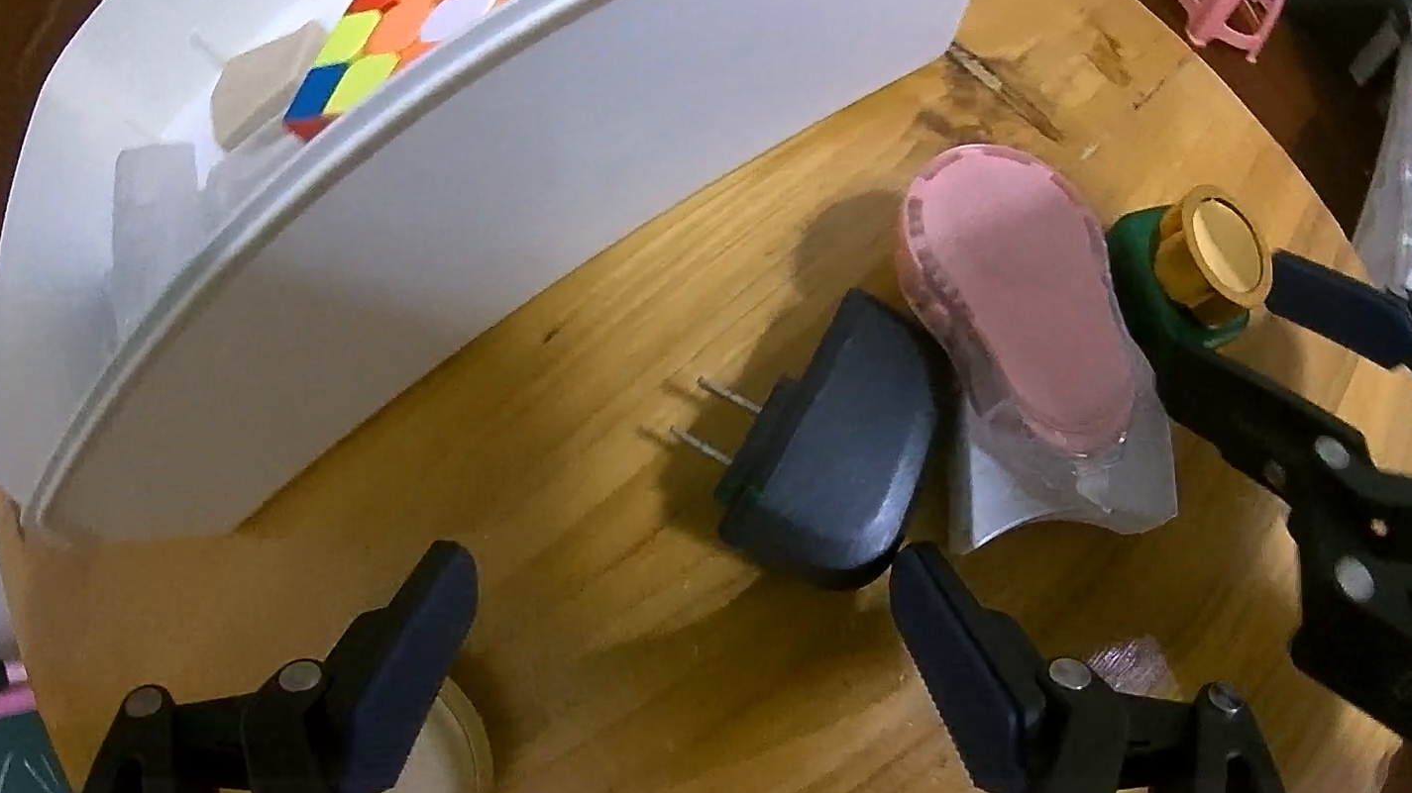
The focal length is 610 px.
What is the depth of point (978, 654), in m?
0.075
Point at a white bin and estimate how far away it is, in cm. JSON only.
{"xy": [655, 66], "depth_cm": 10.0}
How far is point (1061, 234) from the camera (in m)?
0.108
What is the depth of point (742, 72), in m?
0.115
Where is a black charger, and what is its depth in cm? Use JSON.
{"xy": [820, 482], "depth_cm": 11.6}
